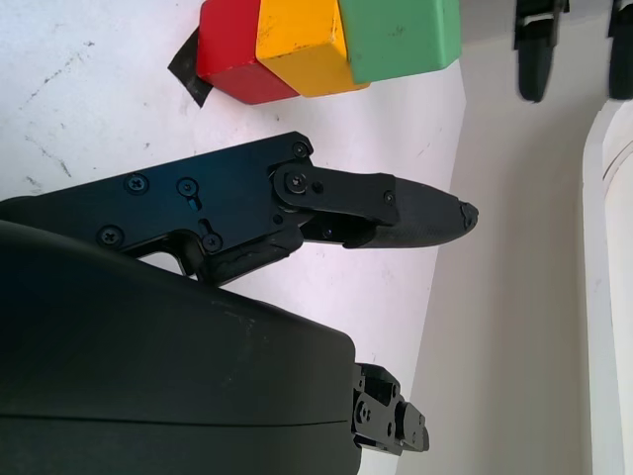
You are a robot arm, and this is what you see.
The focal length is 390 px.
Determine whether point (559, 149) is positioned farther from the camera than point (170, 206). (yes/no)
Answer: Yes.
I'd like the distance from the camera to point (549, 407). Reply in plain English.
Answer: From the lens, point (549, 407) is about 27.3 inches away.
Work out which of point (261, 36) and point (599, 128) is closer to the camera. Reply in plain English.
Answer: Between point (261, 36) and point (599, 128), the one that comes first in depth is point (261, 36).
Estimate depth: point (362, 212). Reply in plain English.
Answer: By my estimate, point (362, 212) is 4.0 inches from the camera.
